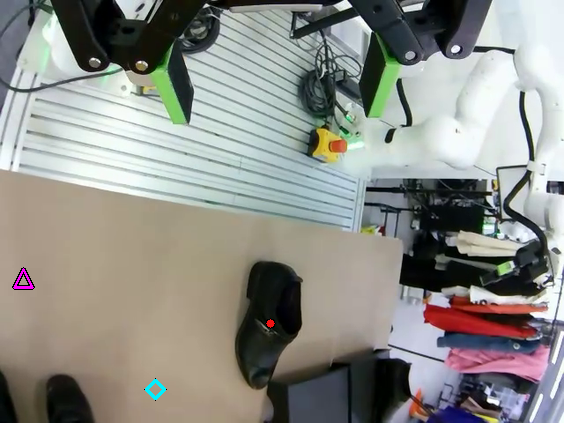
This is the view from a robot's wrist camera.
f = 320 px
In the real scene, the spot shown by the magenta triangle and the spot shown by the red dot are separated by 0.411m, point to point.
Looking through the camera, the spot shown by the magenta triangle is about 0.337m away.
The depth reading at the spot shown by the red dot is 0.539m.
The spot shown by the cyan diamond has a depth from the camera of 0.471m.
